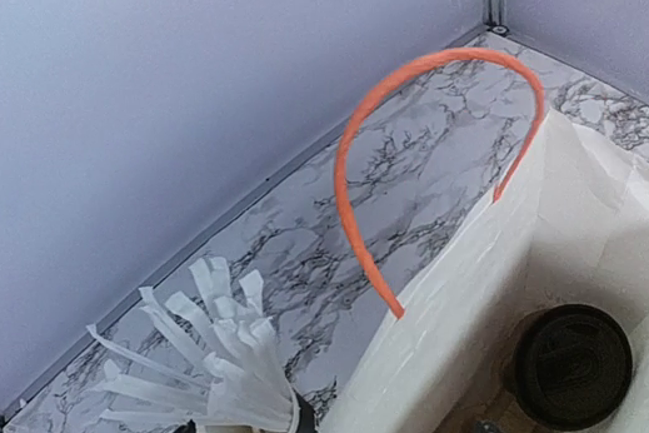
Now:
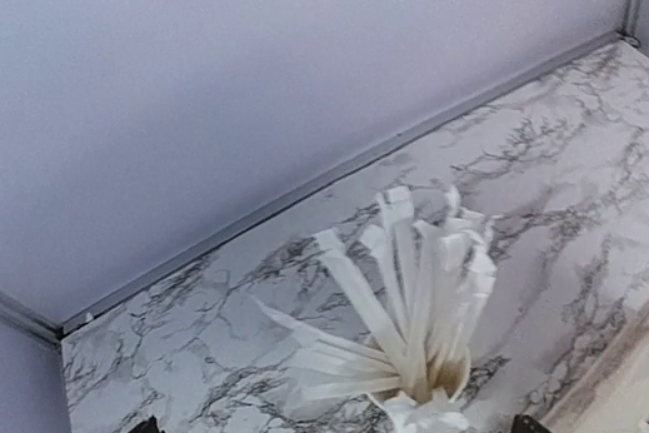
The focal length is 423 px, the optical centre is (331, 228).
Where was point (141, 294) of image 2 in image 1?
[61, 375]
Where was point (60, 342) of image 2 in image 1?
[2, 430]
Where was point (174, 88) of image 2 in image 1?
[37, 185]
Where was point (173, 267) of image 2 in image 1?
[84, 345]
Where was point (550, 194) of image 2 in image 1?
[416, 210]
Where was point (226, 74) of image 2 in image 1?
[80, 162]
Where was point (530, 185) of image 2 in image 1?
[394, 205]
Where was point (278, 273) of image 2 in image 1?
hidden
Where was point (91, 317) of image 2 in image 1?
[24, 402]
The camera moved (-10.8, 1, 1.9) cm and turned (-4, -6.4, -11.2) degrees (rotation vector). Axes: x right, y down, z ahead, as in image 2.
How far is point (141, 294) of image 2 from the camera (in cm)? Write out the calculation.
Same point in image 1: (61, 375)
Lens distortion: too large to triangulate
Depth ≈ 56.8 cm
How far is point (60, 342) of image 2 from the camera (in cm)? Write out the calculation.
Same point in image 1: (2, 430)
Lens distortion: too large to triangulate
Depth ≈ 58.2 cm
